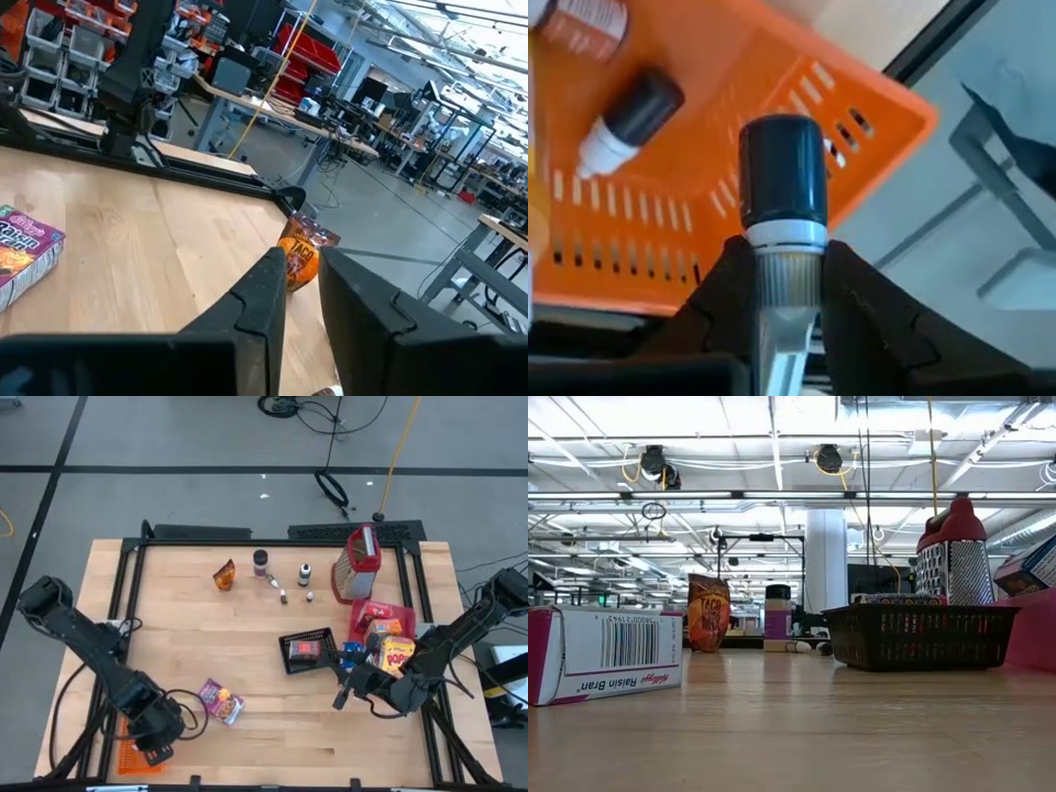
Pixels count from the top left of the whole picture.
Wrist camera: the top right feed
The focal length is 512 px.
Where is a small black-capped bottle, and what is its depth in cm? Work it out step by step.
Location: (629, 119)
Edge pixels: (606, 109), (643, 142)
Apparent size = √((643 - 606)² + (142 - 109)²) = 50 px
Actual size ≈ 1.7 cm
Depth = focal length · actual size / apparent size = 512 · 1.7 / 50 = 17.4 cm
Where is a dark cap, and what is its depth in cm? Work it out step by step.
Location: (783, 169)
Edge pixels: (739, 171), (827, 171)
Apparent size = 827 - 739 = 88 px
Actual size ≈ 1.8 cm
Depth = focal length · actual size / apparent size = 512 · 1.8 / 88 = 10.5 cm
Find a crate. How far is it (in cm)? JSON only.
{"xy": [755, 55], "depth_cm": 18.4}
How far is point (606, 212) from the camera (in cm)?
19.0
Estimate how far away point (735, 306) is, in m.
0.075
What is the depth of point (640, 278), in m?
0.184
